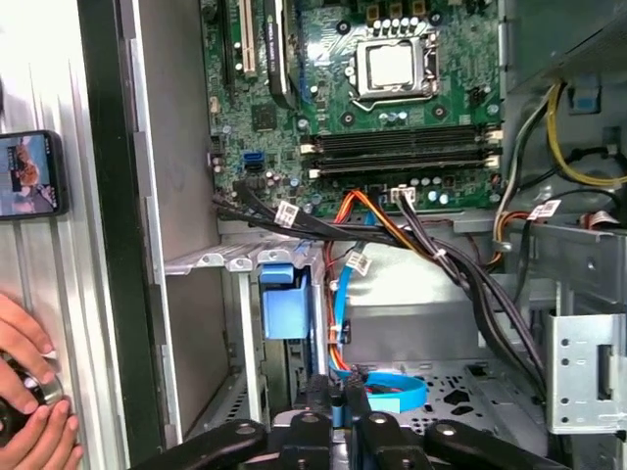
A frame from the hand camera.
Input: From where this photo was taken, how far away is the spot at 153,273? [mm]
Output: Maybe 195 millimeters.
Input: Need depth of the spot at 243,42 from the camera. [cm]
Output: Somewhere near 31.3 centimeters.
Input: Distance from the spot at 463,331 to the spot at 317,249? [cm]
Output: roughly 17.5 centimeters
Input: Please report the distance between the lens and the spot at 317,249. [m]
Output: It's about 0.269 meters away.
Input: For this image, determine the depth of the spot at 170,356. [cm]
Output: Approximately 19.9 centimeters.
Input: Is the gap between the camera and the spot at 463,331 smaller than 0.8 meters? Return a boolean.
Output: true
